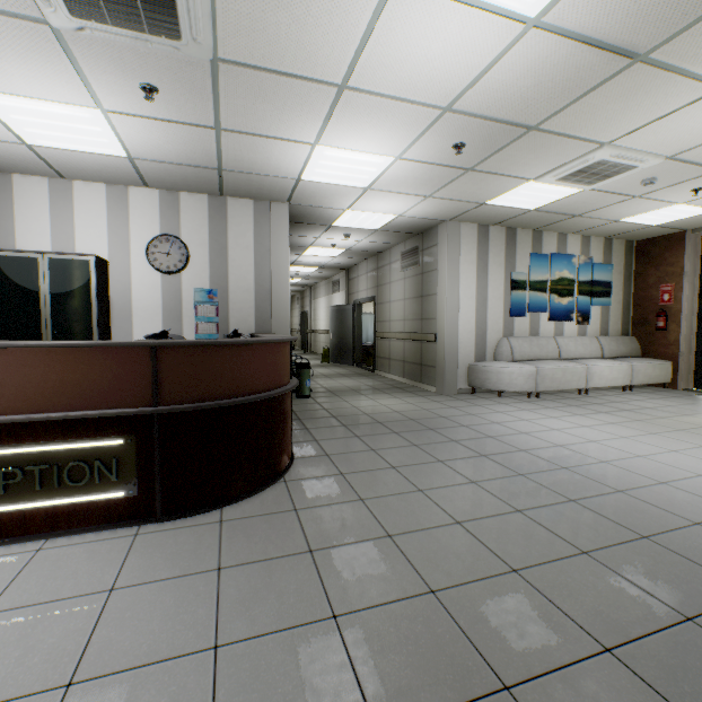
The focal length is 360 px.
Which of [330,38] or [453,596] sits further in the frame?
[330,38]

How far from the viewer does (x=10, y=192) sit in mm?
4681

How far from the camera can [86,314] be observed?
4.57m

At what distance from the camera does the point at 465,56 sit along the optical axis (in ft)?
8.73

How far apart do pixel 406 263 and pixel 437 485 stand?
6223 mm

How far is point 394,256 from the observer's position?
29.4ft

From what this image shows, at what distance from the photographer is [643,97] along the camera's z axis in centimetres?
314

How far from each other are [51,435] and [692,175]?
7.35 m

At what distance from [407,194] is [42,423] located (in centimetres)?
510

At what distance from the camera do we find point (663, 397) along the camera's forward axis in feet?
22.2

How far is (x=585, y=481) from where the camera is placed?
3.08 meters

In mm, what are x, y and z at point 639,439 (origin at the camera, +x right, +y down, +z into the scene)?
(3350, 1029, 4240)

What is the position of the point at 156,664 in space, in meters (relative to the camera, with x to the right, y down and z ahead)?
(-0.75, 1.21, 1.39)

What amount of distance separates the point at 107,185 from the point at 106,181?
14 centimetres

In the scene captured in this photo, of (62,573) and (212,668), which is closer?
(212,668)

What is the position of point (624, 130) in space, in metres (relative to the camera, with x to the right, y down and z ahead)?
(2.77, -2.23, 3.67)

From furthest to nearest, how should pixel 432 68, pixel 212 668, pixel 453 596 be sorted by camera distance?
pixel 432 68
pixel 453 596
pixel 212 668

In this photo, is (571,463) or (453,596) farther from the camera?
(571,463)

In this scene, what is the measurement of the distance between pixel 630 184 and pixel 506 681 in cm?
611

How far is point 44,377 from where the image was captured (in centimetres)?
213

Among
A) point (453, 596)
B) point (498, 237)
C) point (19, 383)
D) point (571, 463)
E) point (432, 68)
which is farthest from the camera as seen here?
point (498, 237)

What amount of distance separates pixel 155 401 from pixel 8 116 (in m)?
3.42

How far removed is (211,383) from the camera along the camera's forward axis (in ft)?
8.21
